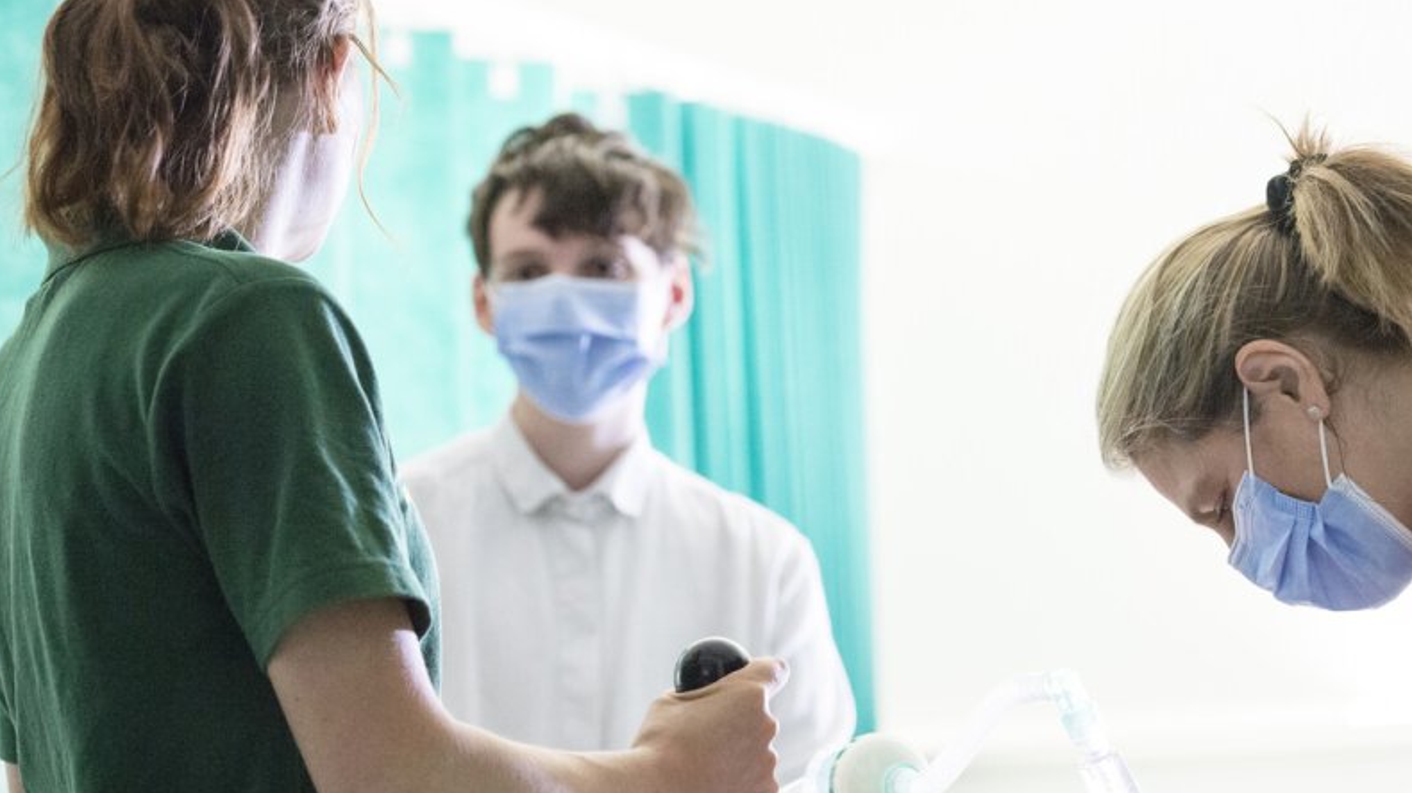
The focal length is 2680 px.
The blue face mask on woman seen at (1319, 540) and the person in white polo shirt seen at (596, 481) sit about 4.1ft from each other.
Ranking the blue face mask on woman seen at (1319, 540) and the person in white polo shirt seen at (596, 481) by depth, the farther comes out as the person in white polo shirt.
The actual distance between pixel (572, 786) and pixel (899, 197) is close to 8.0ft.
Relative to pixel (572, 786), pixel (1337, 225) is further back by 1.1ft.
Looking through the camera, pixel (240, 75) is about 5.1ft away.
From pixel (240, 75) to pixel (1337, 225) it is 2.5ft.
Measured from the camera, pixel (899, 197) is 12.7ft away.
